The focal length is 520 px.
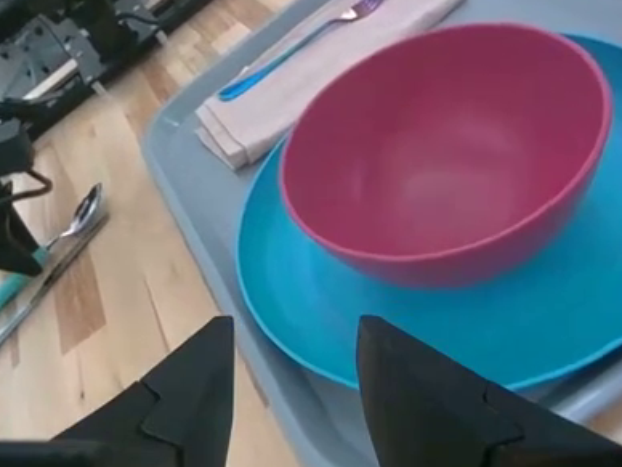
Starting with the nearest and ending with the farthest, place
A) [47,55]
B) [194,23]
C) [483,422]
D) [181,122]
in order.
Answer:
1. [483,422]
2. [181,122]
3. [194,23]
4. [47,55]

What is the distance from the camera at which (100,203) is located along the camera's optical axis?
19.58 inches

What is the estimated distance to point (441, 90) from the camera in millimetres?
309

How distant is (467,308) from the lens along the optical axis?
274 mm

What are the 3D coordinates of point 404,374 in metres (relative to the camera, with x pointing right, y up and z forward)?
(0.014, -0.022, 0.082)

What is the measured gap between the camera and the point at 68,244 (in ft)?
1.57

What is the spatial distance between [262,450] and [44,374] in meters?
0.21

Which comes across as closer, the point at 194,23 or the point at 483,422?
the point at 483,422

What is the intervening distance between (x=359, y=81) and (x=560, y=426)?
0.26 meters

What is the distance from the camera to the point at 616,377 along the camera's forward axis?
0.22m

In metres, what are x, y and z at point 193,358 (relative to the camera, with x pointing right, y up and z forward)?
(-0.019, -0.020, 0.080)

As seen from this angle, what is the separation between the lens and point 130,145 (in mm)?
549

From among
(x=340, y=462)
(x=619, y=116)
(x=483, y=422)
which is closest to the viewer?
(x=483, y=422)

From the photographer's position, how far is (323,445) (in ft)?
0.82

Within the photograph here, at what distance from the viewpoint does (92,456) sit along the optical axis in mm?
33

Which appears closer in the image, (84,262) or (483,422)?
(483,422)

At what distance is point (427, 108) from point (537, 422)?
0.27 meters

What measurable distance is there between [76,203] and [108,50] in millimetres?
250

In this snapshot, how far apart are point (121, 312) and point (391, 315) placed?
22.0 centimetres

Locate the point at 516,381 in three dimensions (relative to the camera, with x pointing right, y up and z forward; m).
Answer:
(0.087, -0.063, 0.232)

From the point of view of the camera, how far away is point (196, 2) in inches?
26.94

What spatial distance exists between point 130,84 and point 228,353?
2.082 feet

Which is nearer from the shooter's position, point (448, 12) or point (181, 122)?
point (448, 12)
